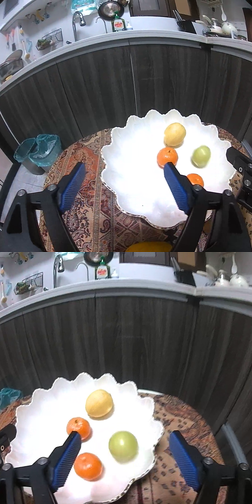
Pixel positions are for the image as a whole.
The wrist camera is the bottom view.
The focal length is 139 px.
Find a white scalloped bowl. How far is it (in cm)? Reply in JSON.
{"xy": [37, 415], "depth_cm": 26.0}
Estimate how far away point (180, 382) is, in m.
0.723
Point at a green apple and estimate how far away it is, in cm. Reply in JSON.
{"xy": [123, 446], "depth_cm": 19.6}
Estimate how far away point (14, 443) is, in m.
0.182
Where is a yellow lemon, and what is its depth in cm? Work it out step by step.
Location: (99, 403)
Opposite edges: (85, 409), (112, 398)
Span in pixels = √((112 - 85)² + (409 - 398)²) = 29 px
True span ≈ 6.1 cm
Distance = focal length · true span / span in pixels = 139 · 6.1 / 29 = 29.2 cm
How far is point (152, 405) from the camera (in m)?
0.242
